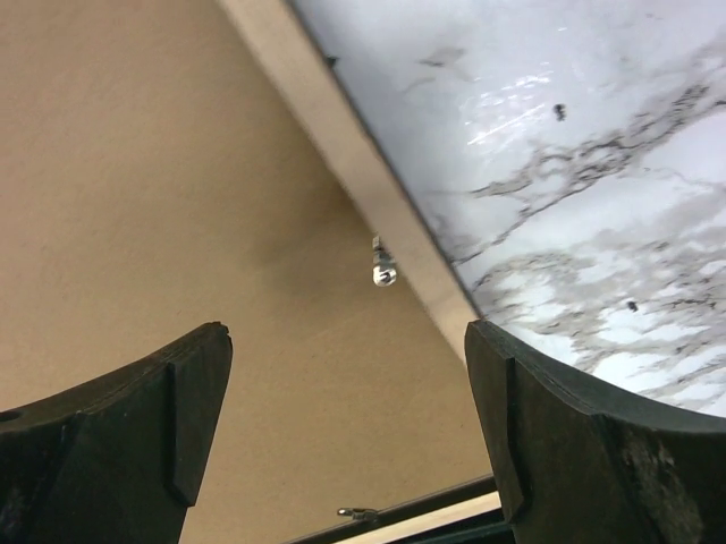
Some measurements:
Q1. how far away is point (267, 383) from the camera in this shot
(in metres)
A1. 0.212 metres

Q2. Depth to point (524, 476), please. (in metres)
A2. 0.100 metres

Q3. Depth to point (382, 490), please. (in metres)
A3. 0.259 metres

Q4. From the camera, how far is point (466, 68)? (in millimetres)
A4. 146 millimetres

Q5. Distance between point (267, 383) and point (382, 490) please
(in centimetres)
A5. 10.5 centimetres

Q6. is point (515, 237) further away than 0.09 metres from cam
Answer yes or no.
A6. yes

